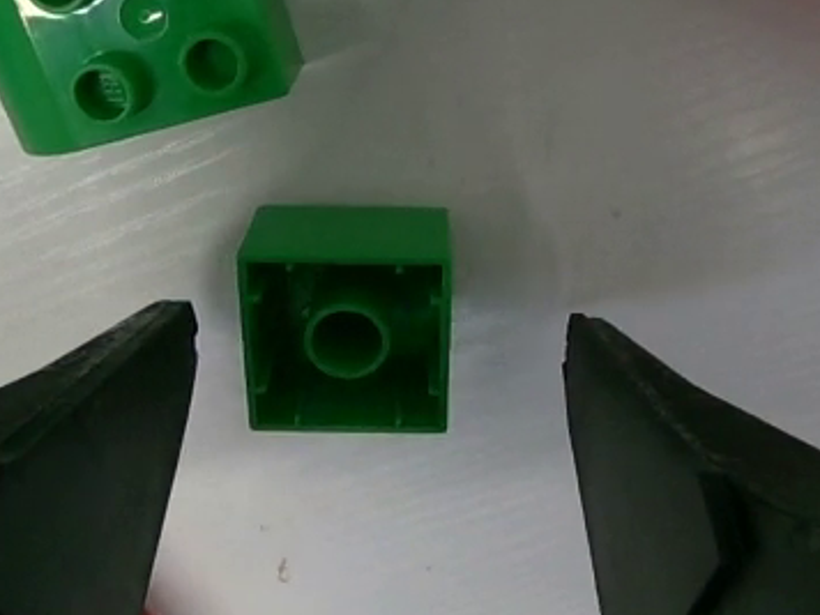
What gripper opening do I need for the small green brick at pixel (346, 284)? I need it in inches. Answer: 1.2 in.
Depth to the small green brick at pixel (346, 284), please. I need it in inches. Answer: 5.5 in.
